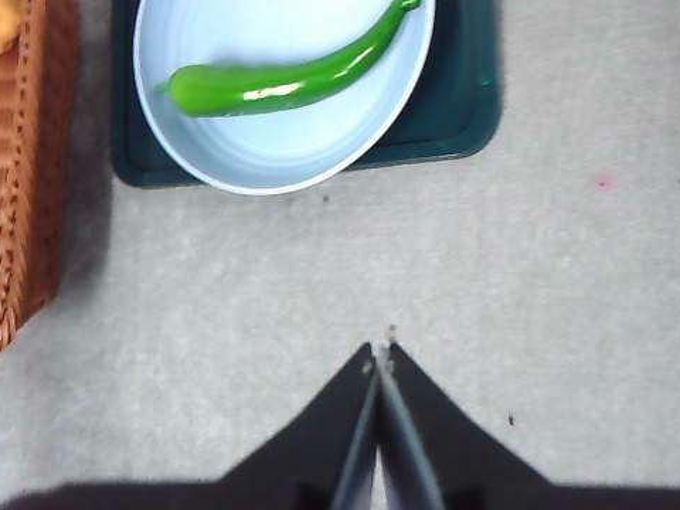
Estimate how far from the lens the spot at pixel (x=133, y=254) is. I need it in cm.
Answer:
About 44.8cm
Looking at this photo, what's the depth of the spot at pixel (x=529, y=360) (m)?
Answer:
About 0.335m
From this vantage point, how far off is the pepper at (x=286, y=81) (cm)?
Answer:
About 36.6cm
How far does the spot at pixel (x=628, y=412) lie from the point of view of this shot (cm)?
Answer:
About 31.4cm
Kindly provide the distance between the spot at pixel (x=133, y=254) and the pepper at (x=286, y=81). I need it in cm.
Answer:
About 17.0cm
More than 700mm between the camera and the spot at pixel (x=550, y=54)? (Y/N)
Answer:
N
